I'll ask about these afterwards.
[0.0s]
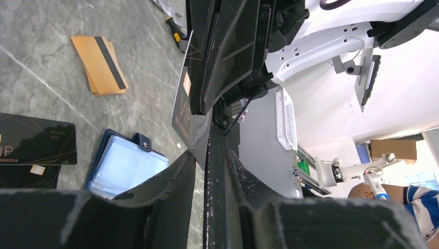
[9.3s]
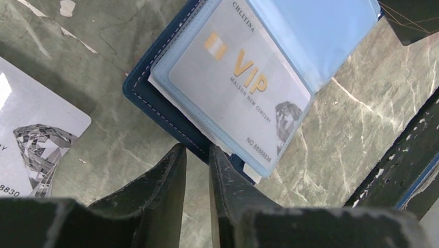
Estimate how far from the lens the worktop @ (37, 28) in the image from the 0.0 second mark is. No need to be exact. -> Looks like 283 millimeters.
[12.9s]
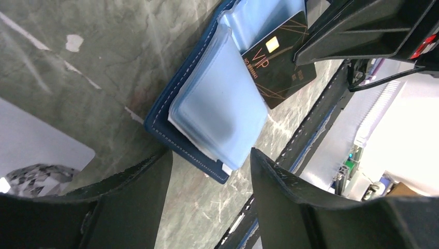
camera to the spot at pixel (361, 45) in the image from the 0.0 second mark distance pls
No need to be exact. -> I'd say 410 millimeters.
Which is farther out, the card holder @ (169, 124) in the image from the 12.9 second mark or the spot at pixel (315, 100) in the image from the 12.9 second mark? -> The spot at pixel (315, 100) in the image from the 12.9 second mark lies farther out.
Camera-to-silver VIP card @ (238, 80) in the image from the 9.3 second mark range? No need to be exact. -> Estimated at 149 millimeters.
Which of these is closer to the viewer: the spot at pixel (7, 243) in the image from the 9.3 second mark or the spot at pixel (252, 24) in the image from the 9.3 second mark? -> The nearer one is the spot at pixel (7, 243) in the image from the 9.3 second mark.
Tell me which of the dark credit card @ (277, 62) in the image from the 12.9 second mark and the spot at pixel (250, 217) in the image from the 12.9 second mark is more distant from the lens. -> That would be the spot at pixel (250, 217) in the image from the 12.9 second mark.
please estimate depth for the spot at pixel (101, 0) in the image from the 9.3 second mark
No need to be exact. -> Approximately 126 millimeters.
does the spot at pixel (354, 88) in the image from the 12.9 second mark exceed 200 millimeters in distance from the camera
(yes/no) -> yes
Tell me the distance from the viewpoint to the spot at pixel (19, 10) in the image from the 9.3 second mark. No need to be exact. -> The camera is 114 millimeters from the spot at pixel (19, 10) in the image from the 9.3 second mark.
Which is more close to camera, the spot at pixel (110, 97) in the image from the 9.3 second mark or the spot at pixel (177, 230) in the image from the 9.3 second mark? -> The spot at pixel (177, 230) in the image from the 9.3 second mark is closest.
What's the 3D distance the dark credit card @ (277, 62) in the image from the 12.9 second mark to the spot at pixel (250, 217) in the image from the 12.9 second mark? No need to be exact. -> roughly 229 millimeters
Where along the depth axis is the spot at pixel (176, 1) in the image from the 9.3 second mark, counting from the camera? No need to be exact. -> Approximately 140 millimeters.
